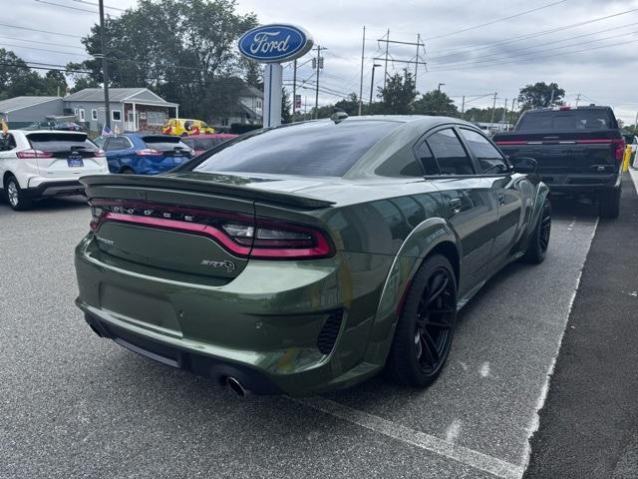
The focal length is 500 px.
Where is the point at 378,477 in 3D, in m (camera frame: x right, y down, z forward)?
(0.25, 1.00, 2.12)

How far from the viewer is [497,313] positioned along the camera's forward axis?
4074 mm

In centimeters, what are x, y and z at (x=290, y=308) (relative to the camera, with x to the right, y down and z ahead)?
(-11, 28, 202)

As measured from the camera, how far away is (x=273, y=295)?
201cm

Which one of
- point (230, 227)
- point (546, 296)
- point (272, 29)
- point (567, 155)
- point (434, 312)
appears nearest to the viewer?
point (230, 227)

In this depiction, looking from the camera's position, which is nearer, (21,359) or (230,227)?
(230,227)

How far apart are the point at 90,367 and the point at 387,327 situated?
1863mm

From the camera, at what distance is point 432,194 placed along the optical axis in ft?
9.50

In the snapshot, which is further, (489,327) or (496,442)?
(489,327)

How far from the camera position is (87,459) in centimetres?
221

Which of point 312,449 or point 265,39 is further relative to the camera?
point 265,39

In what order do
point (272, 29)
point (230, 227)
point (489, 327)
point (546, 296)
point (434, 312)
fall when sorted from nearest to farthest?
point (230, 227)
point (434, 312)
point (489, 327)
point (546, 296)
point (272, 29)

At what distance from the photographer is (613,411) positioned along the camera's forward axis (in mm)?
2641

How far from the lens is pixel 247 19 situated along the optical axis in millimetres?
57656

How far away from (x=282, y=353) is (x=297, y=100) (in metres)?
50.5

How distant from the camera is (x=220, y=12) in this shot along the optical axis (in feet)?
185

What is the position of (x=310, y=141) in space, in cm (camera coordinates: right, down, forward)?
(-5, -63, 320)

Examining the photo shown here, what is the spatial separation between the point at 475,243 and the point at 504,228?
2.74 ft

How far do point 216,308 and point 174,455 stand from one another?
28.8 inches

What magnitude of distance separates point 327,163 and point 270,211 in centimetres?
90

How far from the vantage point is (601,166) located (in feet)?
25.9

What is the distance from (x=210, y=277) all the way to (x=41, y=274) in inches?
143

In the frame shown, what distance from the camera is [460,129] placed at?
12.6 ft
